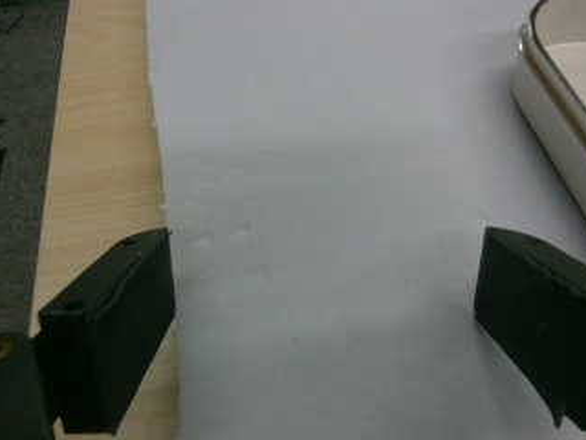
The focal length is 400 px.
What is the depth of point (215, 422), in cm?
9.2
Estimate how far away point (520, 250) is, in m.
0.076
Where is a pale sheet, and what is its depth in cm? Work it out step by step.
Location: (352, 151)
Edges: (169, 220), (583, 220)
Size in pixels = 583 - 169 = 414 px
Actual size ~ 12.6 cm
Depth = focal length * actual size / size in pixels = 400 * 12.6 / 414 = 12.2 cm
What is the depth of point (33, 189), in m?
0.802
